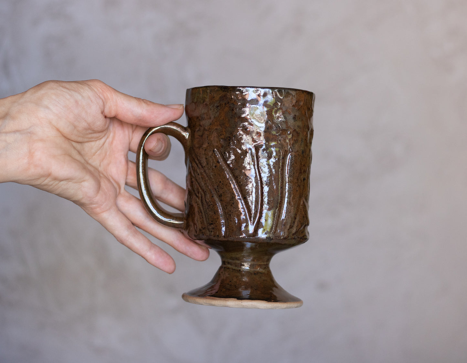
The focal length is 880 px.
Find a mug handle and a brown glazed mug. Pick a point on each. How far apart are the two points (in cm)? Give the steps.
Mug handle: at (144, 177), depth ≈ 61.3 cm
Brown glazed mug: at (241, 186), depth ≈ 56.2 cm
Difference in the image plane ≈ 6.8 cm
Depth difference = 61.3 − 56.2 = 5.1 cm
Straight-line distance = √(difference in the image plane² + depth difference²) = √(6.8² + 5.1²) = 8.5 cm
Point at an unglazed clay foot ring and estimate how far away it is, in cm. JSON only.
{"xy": [240, 302], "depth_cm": 56.0}
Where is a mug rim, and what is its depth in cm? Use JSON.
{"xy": [250, 87], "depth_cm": 56.1}
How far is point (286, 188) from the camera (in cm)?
56.8
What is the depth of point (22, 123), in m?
0.60
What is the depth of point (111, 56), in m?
0.84
